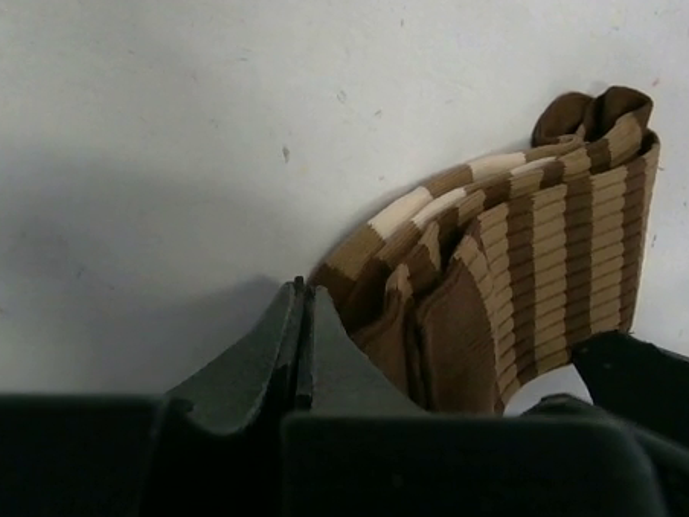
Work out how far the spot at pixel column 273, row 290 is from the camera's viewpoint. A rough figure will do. 17 cm.
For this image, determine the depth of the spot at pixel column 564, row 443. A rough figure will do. 3 cm.
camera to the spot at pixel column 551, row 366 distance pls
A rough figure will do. 23 cm.
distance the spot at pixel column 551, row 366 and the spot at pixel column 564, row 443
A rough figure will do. 21 cm.
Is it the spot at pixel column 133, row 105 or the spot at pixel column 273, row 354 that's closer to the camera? The spot at pixel column 273, row 354.
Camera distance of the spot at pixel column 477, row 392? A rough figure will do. 18 cm.
